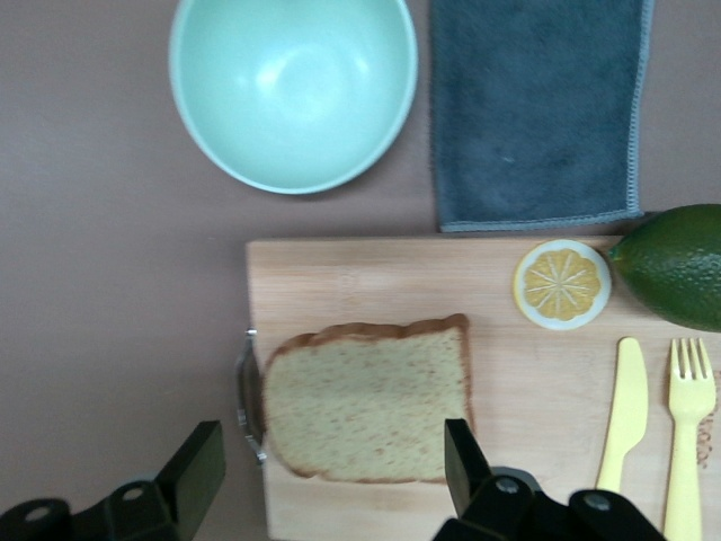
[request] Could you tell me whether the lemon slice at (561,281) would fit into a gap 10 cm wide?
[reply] yes
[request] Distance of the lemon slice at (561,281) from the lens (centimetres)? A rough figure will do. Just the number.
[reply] 27
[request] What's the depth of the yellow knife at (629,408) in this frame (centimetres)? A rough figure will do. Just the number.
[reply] 29
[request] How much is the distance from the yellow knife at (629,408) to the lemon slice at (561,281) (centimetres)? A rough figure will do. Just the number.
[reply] 10
